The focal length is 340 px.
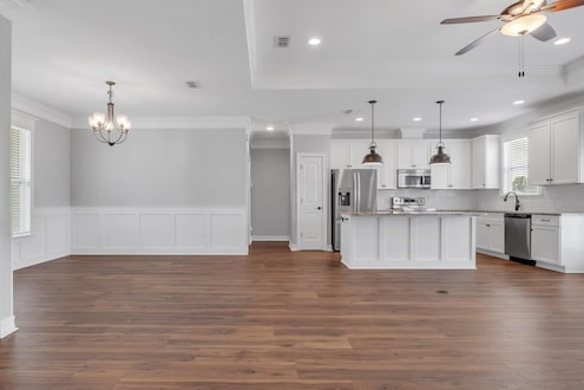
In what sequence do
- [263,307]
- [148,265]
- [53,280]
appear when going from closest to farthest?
[263,307], [53,280], [148,265]

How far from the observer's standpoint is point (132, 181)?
6.74 metres

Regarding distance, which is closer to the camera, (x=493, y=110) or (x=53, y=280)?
(x=53, y=280)

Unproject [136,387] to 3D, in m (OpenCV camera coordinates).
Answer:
(-0.93, 1.14, 1.92)

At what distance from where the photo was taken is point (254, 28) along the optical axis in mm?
3780

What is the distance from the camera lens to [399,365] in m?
2.31

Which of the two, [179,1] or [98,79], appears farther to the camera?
[98,79]

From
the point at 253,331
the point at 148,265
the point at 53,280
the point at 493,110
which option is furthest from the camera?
the point at 493,110

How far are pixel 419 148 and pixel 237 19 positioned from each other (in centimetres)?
606

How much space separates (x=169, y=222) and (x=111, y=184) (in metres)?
1.41

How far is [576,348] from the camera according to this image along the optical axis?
8.76 ft

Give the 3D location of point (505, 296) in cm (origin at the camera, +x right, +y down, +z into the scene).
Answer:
(244, 117, 408)

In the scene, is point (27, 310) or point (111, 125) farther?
point (111, 125)

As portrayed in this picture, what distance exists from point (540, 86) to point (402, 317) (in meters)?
4.35

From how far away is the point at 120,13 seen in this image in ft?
9.73

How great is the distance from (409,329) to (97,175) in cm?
640

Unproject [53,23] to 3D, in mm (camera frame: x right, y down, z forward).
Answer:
(-2248, -1613, 3068)

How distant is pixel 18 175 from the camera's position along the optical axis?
17.1 ft

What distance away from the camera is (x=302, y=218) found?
25.2ft

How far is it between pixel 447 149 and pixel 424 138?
573 mm

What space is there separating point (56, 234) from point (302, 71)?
5.43 metres

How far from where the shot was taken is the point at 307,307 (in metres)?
3.49

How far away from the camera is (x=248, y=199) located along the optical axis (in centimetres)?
721
